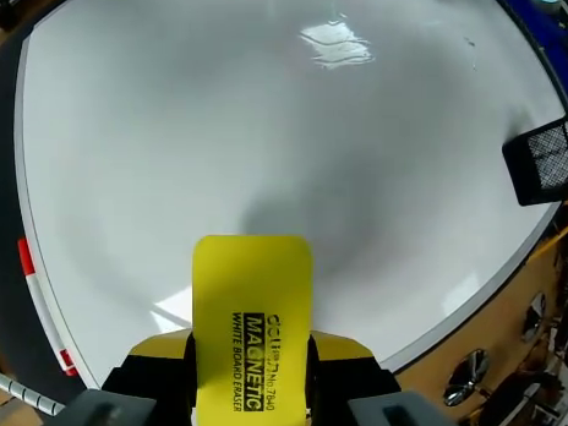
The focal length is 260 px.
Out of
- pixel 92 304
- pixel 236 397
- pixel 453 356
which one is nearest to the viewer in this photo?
pixel 236 397

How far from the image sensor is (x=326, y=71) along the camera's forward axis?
0.19 meters

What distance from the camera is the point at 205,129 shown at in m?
0.18

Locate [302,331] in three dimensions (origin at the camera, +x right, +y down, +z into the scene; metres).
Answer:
(0.008, 0.045, 0.092)

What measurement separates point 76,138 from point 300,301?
22.6 cm

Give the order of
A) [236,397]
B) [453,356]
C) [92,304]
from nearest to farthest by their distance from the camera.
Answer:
[236,397] < [92,304] < [453,356]

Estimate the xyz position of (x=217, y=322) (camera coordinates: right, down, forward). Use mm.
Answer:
(-24, 41, 89)

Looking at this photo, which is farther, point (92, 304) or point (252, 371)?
point (92, 304)

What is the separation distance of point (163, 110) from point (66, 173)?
105 millimetres

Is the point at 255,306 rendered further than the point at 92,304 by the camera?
No

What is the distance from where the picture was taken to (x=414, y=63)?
20.3 centimetres

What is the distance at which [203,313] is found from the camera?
89 mm

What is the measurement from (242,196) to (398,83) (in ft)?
0.56

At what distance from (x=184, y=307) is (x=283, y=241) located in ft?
0.36

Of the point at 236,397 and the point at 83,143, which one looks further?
the point at 83,143

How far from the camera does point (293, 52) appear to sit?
191 millimetres

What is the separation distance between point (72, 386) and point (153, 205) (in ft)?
0.68

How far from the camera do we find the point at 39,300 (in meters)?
0.15

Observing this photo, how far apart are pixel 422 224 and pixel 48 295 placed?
0.33 m

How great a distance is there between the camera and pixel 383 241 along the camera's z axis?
0.18m

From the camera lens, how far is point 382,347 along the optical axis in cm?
17.6

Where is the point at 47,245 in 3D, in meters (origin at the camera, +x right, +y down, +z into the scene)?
(-0.208, 0.027, 0.156)

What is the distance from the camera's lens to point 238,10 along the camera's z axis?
0.19 meters
